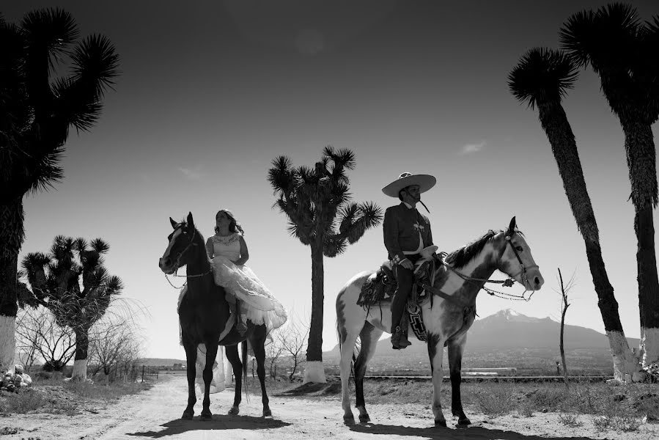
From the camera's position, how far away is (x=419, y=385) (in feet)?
49.9

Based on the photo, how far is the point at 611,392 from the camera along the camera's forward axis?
8.92 m

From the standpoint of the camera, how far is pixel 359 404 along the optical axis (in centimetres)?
765

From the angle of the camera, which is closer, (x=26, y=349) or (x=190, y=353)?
(x=190, y=353)

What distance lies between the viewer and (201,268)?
7.35 metres

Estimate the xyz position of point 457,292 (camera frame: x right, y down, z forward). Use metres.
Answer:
(1.74, 0.99, 6.69)

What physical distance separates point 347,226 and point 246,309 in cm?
1543

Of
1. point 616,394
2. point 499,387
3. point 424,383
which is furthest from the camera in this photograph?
point 424,383

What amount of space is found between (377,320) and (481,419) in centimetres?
213

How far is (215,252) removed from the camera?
8508 millimetres

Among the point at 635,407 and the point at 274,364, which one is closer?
the point at 635,407

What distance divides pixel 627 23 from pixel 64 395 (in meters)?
17.5

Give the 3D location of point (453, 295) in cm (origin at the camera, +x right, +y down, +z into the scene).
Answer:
(168, 103, 668)

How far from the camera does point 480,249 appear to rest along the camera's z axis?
6.73 m

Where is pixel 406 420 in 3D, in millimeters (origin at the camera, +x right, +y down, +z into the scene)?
(1190, 3100, 7629)

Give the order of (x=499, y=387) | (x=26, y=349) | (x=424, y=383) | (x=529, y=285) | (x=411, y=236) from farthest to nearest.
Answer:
(x=26, y=349)
(x=424, y=383)
(x=499, y=387)
(x=411, y=236)
(x=529, y=285)

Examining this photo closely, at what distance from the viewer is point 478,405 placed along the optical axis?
921 centimetres

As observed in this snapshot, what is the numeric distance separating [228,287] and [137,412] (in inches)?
159

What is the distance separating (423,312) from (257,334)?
10.5 feet

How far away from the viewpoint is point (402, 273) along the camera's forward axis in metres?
6.91

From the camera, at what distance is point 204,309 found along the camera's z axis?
23.9 ft

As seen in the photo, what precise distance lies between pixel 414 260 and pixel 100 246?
30.1 meters

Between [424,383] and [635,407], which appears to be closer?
[635,407]
